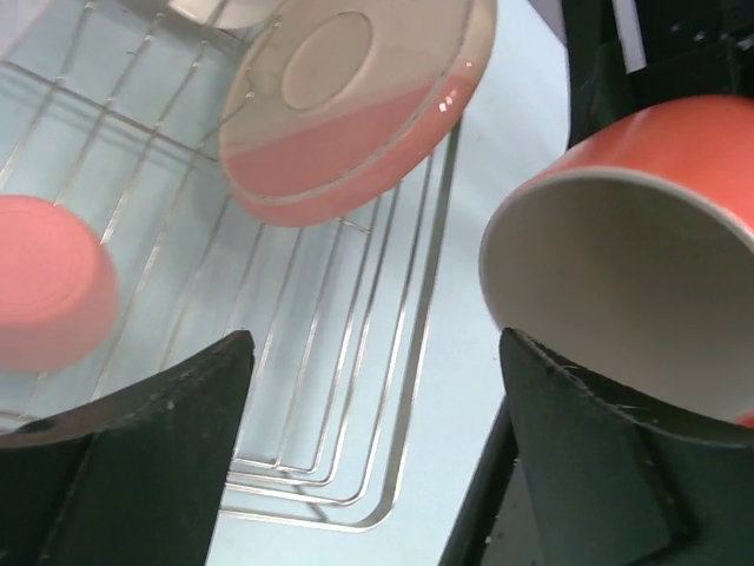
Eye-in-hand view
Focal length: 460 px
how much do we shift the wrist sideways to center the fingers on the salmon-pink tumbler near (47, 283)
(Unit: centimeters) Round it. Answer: 13 centimeters left or so.
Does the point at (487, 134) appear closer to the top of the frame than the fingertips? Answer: Yes.
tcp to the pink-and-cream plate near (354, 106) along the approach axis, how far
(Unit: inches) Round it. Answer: Estimated 6 inches.
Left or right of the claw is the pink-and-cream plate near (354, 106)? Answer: Should be left.
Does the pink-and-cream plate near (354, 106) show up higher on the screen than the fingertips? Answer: Yes.
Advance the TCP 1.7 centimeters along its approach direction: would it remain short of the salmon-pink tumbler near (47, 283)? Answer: yes
